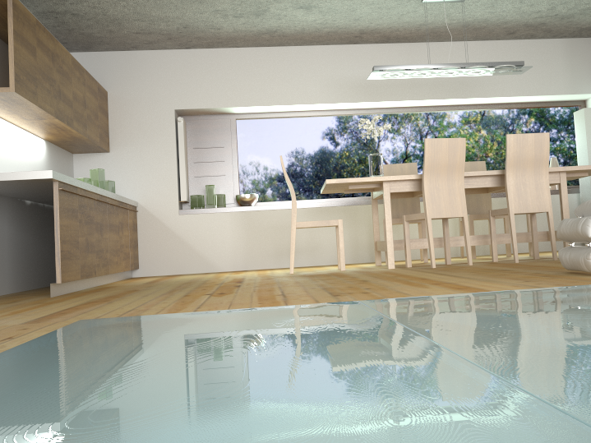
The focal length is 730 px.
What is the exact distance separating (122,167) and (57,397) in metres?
6.79

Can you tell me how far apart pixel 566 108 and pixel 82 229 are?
5.98 metres

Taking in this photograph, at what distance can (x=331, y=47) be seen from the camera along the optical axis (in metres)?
8.08

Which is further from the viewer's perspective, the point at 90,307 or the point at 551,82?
the point at 551,82

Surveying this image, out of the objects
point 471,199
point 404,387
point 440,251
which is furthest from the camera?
point 440,251

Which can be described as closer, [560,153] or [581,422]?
[581,422]

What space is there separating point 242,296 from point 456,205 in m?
2.58

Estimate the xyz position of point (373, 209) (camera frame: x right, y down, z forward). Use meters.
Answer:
(0.74, -0.11, 6.90)

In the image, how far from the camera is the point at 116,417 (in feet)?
3.75

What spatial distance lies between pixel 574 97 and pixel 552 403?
811 centimetres

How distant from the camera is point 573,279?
3.48 m

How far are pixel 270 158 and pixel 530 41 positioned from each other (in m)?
3.30

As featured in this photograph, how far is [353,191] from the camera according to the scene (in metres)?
6.74

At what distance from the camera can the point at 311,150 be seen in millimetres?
8458

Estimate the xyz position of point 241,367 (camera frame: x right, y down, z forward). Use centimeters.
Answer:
(-11, 30, 152)

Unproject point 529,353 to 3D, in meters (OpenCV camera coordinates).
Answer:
(0.47, 0.27, 1.46)

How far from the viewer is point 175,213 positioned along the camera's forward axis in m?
7.93

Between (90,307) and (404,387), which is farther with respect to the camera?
(90,307)

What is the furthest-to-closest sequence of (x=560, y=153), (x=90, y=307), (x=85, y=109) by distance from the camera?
(x=560, y=153), (x=85, y=109), (x=90, y=307)

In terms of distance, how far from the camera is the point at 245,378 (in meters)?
1.40

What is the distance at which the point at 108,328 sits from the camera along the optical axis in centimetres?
253

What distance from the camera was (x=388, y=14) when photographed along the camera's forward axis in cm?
705

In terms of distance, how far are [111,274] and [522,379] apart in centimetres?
593
